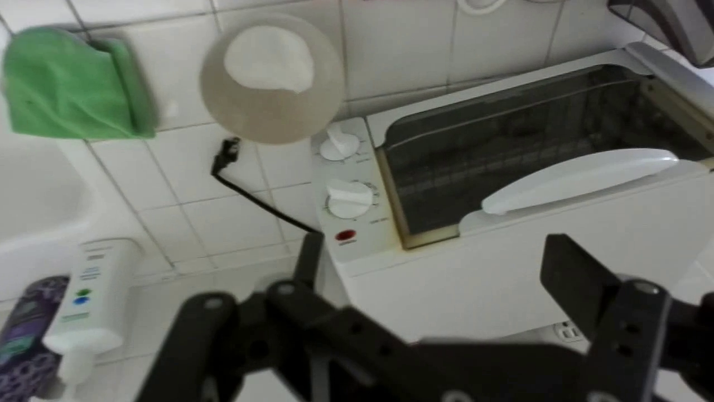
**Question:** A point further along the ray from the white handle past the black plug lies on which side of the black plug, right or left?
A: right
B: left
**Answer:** B: left

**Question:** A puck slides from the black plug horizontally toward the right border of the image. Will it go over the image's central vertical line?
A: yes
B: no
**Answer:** A: yes

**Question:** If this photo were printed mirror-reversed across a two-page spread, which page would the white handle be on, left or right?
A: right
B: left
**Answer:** B: left

